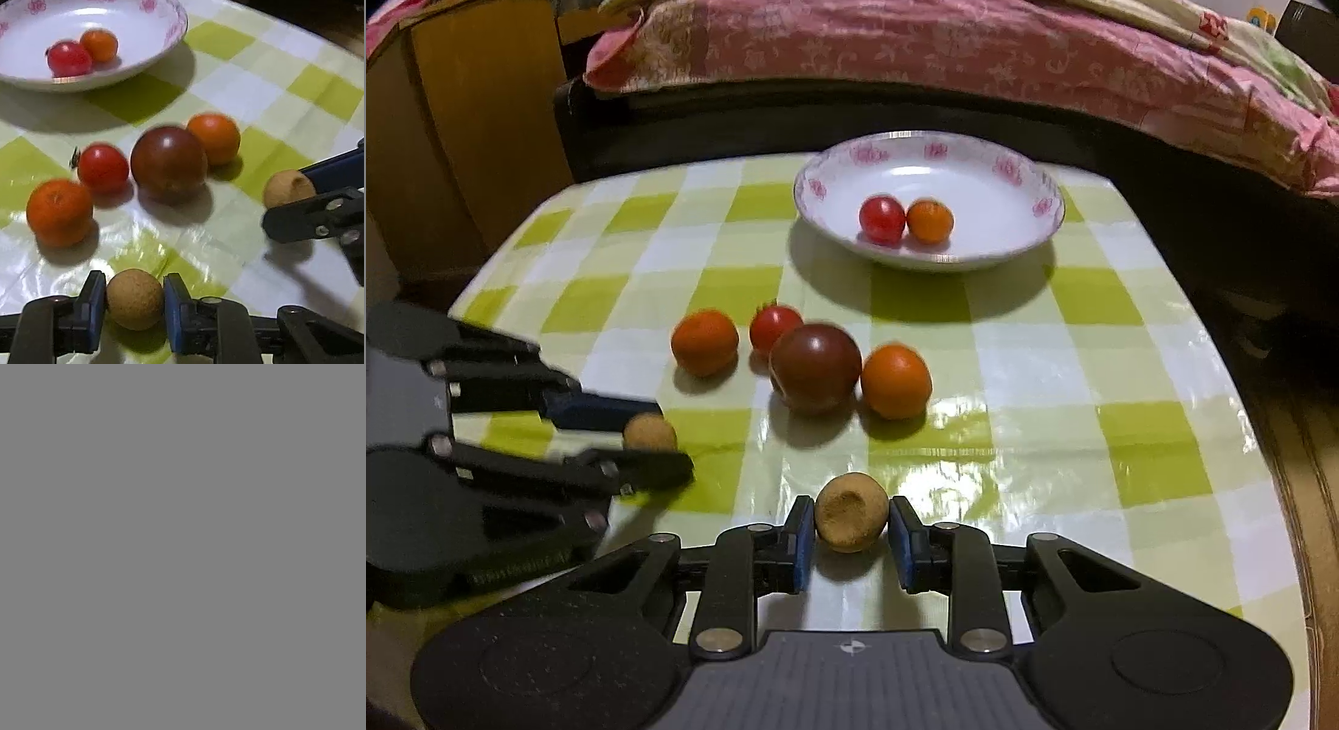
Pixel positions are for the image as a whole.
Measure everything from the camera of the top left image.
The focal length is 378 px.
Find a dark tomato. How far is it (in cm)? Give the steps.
Location: (169, 164)
Endpoints: (133, 177), (203, 147)
Apparent size = √((203 − 133)² + (177 − 147)²) = 76 px
Actual size ≈ 4.0 cm
Distance from the camera = focal length × actual size ÷ apparent size = 378 × 4.0 ÷ 76 = 19.9 cm
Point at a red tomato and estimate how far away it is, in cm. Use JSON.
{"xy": [69, 58], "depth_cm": 26.3}
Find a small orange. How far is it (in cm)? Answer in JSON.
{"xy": [99, 46], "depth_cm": 27.7}
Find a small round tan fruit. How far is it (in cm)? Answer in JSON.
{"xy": [135, 299], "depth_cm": 14.2}
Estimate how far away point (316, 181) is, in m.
0.18
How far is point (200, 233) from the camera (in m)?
0.20
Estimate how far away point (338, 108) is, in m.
0.26
